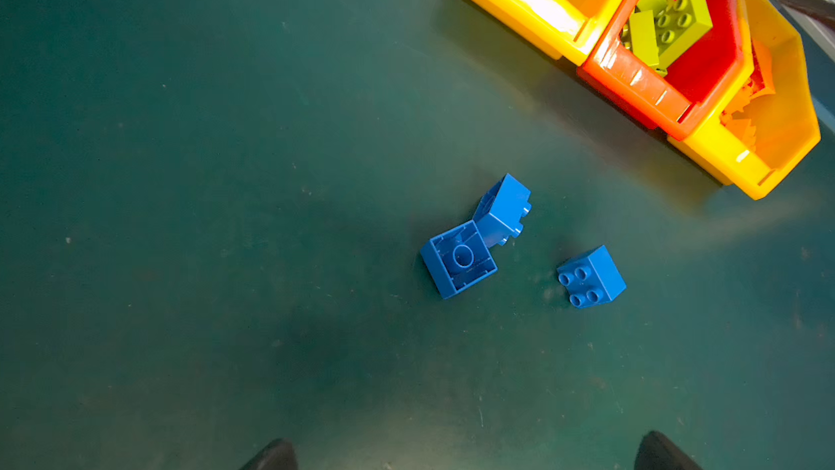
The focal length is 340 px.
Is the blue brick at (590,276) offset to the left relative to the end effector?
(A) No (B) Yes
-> A
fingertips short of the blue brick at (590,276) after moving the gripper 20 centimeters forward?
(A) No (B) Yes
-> A
